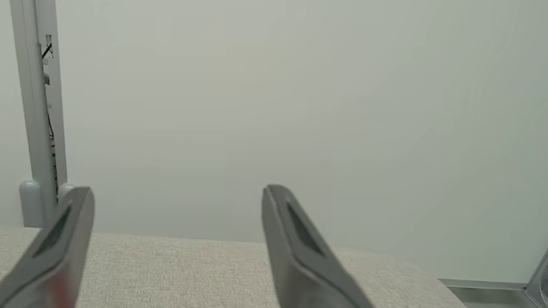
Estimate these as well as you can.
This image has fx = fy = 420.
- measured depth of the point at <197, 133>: 695 mm
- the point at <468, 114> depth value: 769 mm
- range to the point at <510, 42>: 724 mm
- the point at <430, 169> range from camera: 807 mm
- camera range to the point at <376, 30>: 673 mm
